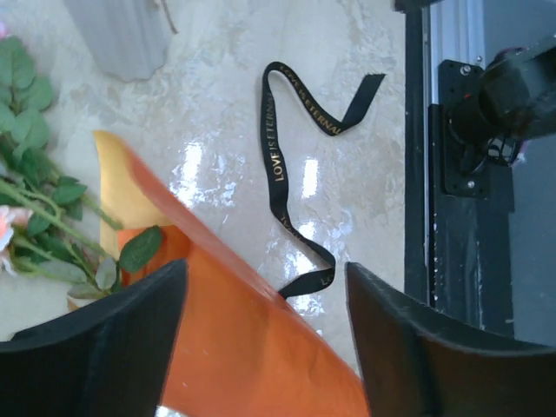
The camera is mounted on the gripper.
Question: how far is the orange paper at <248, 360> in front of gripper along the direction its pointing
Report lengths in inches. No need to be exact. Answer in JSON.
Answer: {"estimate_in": 1}

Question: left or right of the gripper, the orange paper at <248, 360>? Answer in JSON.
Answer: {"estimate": "left"}

